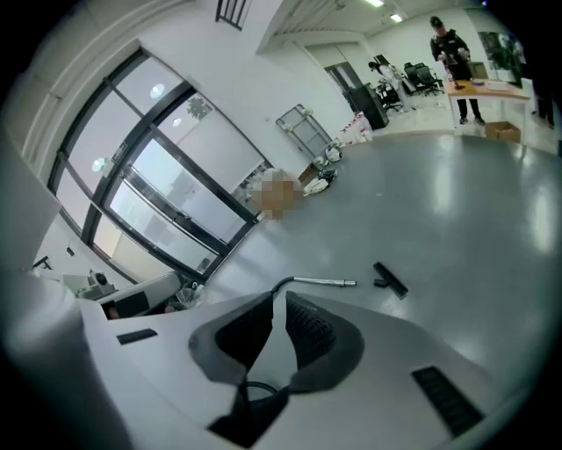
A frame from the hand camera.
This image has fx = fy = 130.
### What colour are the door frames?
The door frames are black.

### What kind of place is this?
An indoor office or workshop

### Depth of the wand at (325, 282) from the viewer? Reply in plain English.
0.84 m, roughly.

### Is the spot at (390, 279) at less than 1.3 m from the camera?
Yes.

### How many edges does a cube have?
Twelve edges

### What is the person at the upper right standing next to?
A table

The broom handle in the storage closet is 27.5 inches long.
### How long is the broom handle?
The broom handle is 27.5 inches long.

